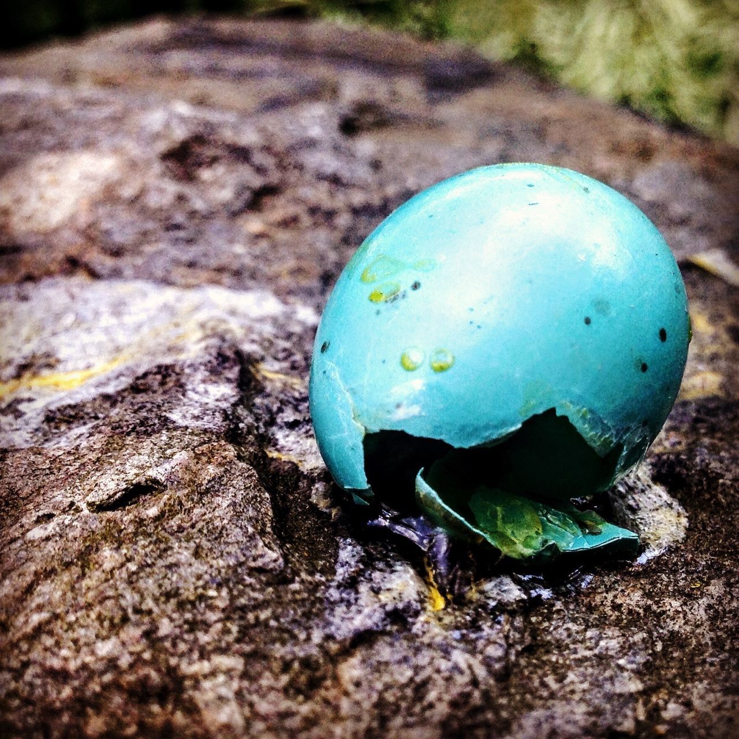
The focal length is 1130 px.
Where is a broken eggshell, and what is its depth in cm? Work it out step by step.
Pixel: (502, 356)
Opposite edges: (398, 510), (614, 190)
Apparent size = sqrt((614 - 398)^2 + (510 - 190)^2) = 386 px
Actual size: about 2.2 cm
Distance = focal length * actual size / apparent size = 1130 * 2.2 / 386 = 6.4 cm
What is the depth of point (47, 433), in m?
0.078
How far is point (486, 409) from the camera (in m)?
0.063
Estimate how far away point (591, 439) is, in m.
0.064
